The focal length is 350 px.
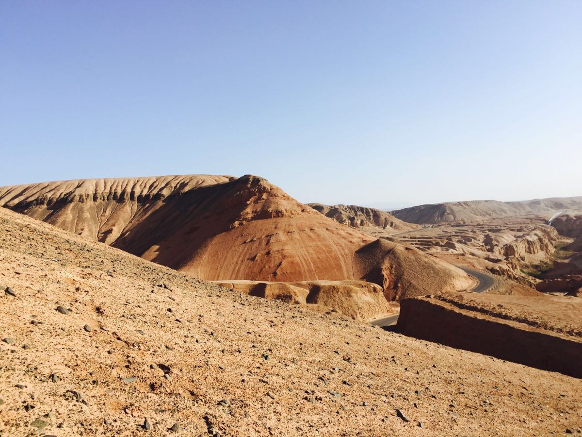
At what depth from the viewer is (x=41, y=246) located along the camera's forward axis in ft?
37.8

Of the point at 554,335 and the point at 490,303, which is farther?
the point at 490,303

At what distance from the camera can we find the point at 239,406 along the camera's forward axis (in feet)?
21.2

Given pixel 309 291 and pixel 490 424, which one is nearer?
pixel 490 424

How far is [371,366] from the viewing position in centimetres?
1053

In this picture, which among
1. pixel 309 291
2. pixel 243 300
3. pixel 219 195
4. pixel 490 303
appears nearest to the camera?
pixel 243 300

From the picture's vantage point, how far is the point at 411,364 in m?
11.7

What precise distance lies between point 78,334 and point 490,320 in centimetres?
2286

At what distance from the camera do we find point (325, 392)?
7977 mm

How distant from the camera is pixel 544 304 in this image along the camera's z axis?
24781 mm

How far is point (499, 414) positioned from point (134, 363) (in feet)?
31.7

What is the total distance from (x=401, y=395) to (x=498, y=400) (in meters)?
3.84

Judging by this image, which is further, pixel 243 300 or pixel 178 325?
pixel 243 300

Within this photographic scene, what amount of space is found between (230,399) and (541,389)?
1208 centimetres

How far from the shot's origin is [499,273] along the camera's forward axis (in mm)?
52375

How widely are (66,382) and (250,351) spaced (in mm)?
4443

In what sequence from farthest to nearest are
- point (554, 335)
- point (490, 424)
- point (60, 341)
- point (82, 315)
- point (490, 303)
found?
point (490, 303) > point (554, 335) > point (490, 424) > point (82, 315) > point (60, 341)

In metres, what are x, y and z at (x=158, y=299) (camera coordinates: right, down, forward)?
(-3.94, 2.41, 10.34)

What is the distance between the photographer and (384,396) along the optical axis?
870 cm

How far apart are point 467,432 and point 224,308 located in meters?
7.70

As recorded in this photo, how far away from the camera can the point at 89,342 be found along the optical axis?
6578 millimetres

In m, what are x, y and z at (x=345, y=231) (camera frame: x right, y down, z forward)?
(8.51, 2.00, 54.16)

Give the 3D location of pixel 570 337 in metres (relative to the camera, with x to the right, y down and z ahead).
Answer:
(14.78, 6.28, 18.39)
